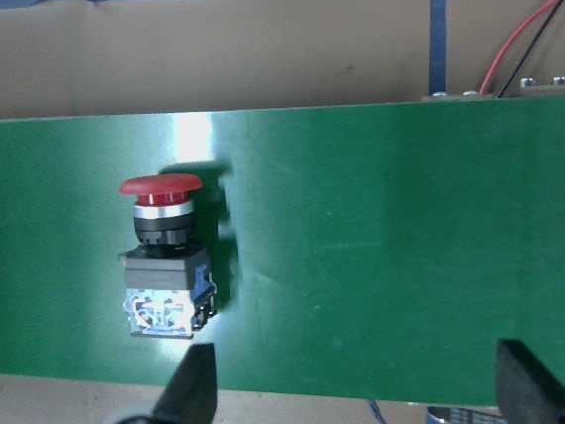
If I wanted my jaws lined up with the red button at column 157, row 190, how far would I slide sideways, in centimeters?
It's 9.1 cm left.
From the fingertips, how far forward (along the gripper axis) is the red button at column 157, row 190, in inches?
2.7 in more.
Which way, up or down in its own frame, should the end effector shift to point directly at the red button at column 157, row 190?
The gripper should go up.
